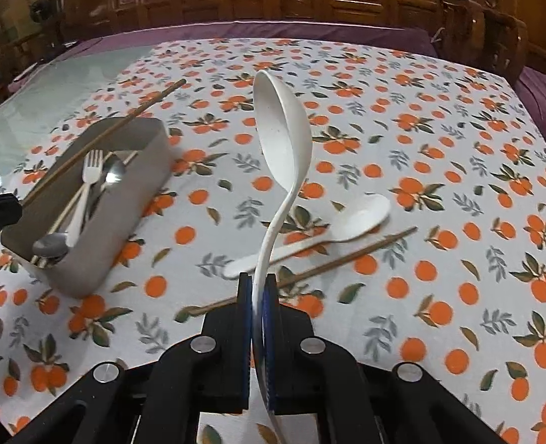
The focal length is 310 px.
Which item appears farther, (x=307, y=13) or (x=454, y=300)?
(x=307, y=13)

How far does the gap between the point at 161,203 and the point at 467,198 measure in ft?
1.074

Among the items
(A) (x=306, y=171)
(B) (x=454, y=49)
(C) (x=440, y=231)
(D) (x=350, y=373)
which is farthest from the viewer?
(B) (x=454, y=49)

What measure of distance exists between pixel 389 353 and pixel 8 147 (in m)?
0.720

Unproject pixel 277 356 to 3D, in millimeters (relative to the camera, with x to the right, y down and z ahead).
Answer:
(2, 37, 80)

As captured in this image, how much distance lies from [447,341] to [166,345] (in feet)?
0.711

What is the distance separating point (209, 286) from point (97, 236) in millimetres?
107

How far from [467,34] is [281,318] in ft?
2.607

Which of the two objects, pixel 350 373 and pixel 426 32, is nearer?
pixel 350 373

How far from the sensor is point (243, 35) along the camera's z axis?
973mm

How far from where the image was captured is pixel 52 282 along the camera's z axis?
222 mm

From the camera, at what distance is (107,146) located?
361 mm

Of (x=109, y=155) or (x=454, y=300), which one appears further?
(x=109, y=155)

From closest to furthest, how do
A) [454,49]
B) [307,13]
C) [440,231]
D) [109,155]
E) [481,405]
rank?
[481,405], [440,231], [109,155], [454,49], [307,13]

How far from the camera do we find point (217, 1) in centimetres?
111.7

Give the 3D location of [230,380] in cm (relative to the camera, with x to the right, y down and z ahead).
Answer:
(-1.0, 4.1, 7.2)

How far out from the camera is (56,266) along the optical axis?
203 millimetres

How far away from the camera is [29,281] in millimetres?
252

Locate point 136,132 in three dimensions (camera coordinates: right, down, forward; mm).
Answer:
(-168, -109, 345)

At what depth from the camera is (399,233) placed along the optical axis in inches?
10.51

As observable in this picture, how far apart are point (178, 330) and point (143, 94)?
1.432 feet

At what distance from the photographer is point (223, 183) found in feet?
1.058

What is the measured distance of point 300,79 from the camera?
46.8cm
